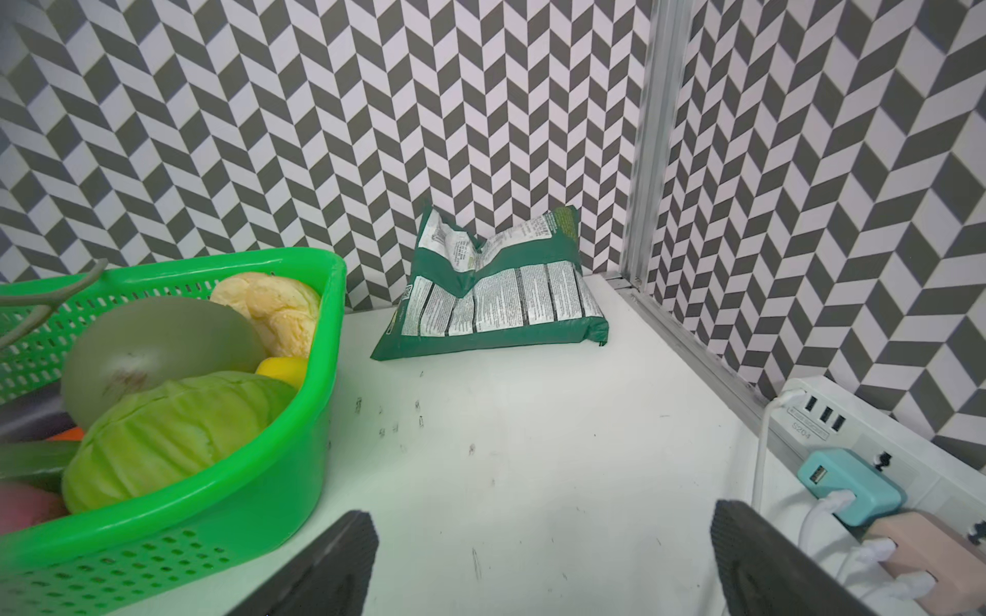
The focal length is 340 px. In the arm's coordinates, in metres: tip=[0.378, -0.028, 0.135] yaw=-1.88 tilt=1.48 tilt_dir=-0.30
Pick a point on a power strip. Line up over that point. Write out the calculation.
Power strip: at (854, 427)
Where the gripper would land: below the picture
Gap right in the picture ~ 0.236 m
Gap up in the picture ~ 0.116 m
Picture right, in the arm's axes = (cos(yaw), sin(yaw)) = (cos(-1.88), sin(-1.88)) = (-0.304, -0.953)
Picture up, in the arm's axes = (-sin(yaw), cos(yaw)) = (0.953, -0.304)
Move = gap right * picture right + gap up * picture up = 0.236 * (-0.304, -0.953) + 0.116 * (0.953, -0.304) = (0.039, -0.260) m
Target = tip + move = (0.378, -0.028) + (0.039, -0.260) = (0.417, -0.288) m
Distance to move = sqrt(0.039**2 + (-0.260)**2) = 0.263 m
Lined up to begin with (within 0.02 m)? 0.263 >= 0.02, so no
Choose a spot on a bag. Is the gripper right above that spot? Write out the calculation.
Bag: at (495, 299)
Where the gripper would land: below the picture
Gap right in the picture ~ -0.020 m
Gap up in the picture ~ 0.262 m
Picture right, in the arm's axes = (cos(yaw), sin(yaw)) = (cos(-1.88), sin(-1.88)) = (-0.304, -0.953)
Picture up, in the arm's axes = (-sin(yaw), cos(yaw)) = (0.953, -0.304)
Move = gap right * picture right + gap up * picture up = -0.020 * (-0.304, -0.953) + 0.262 * (0.953, -0.304) = (0.256, -0.061) m
Target = tip + move = (0.378, -0.028) + (0.256, -0.061) = (0.634, -0.089) m
Distance to move = sqrt(0.256**2 + (-0.061)**2) = 0.263 m
Lined up (within 0.02 m)? 0.263 >= 0.02, so no
